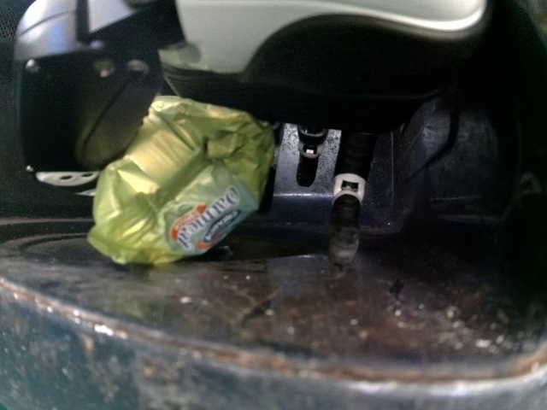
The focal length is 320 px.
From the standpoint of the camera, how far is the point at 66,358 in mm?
41

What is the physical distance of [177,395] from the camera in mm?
36

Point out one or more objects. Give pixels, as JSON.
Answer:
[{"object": "sill", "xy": [256, 363]}]
